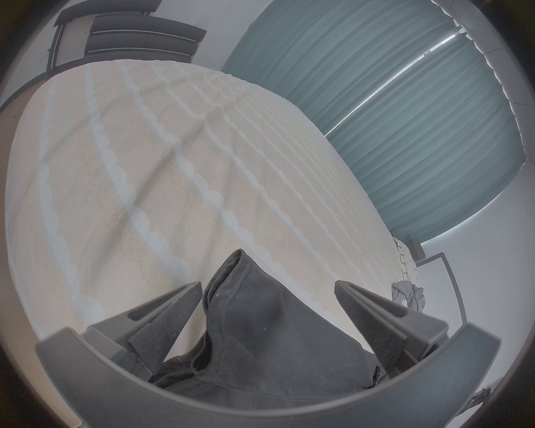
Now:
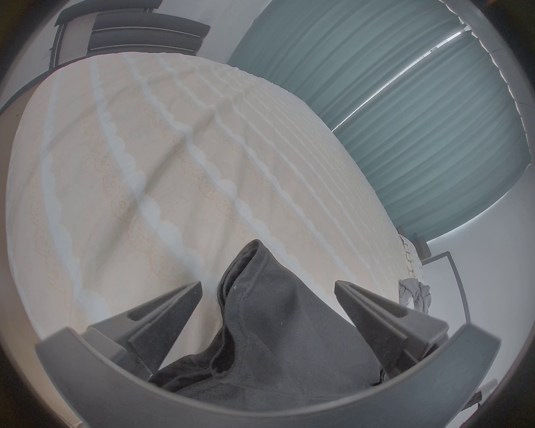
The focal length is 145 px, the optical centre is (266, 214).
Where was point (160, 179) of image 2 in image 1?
[150, 191]
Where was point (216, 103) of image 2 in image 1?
[206, 113]
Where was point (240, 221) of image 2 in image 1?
[225, 231]
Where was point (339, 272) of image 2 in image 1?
[327, 277]
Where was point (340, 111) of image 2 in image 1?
[334, 116]
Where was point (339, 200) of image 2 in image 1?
[329, 206]
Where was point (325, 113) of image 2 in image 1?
[319, 118]
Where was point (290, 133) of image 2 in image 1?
[280, 140]
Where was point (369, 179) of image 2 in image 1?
[363, 183]
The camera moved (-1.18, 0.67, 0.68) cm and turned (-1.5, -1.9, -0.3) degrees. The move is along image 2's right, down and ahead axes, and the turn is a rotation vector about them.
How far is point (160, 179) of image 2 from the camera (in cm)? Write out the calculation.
Same point in image 1: (150, 191)
Lens distortion: too large to triangulate
Depth ~ 11.3 cm
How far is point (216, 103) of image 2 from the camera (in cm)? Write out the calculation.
Same point in image 1: (206, 113)
Lens distortion: too large to triangulate
Depth ~ 21.9 cm
